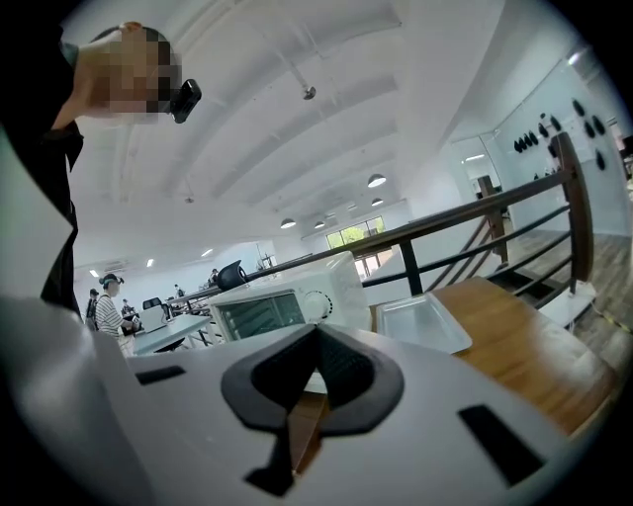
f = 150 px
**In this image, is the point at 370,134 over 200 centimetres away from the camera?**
yes

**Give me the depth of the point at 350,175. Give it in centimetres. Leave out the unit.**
494.4

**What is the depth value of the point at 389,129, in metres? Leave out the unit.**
3.181

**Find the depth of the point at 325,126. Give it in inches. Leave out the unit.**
112.2

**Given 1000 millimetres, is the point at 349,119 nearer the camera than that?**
no

